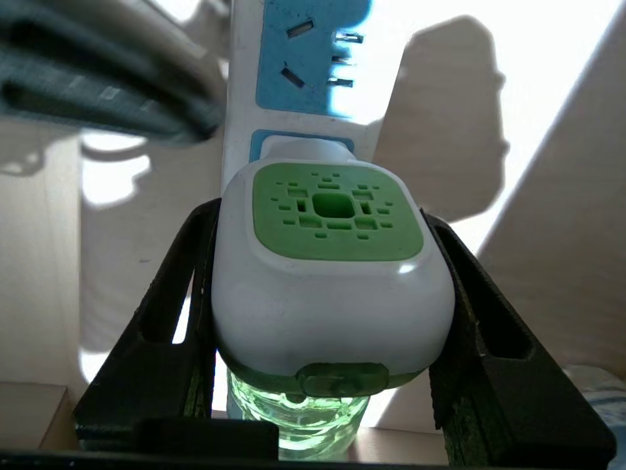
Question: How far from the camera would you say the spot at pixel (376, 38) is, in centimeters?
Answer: 12.6 centimeters.

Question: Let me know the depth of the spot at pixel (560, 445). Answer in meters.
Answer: I'd estimate 0.063 meters.

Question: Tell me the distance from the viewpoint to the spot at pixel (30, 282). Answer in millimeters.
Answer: Maybe 1108 millimeters.

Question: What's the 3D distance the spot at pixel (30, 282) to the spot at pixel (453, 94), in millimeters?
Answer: Around 1267 millimeters, point to point.

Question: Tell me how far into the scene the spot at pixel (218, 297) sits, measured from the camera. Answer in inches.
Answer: Roughly 3.2 inches.

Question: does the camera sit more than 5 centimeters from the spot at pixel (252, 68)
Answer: yes

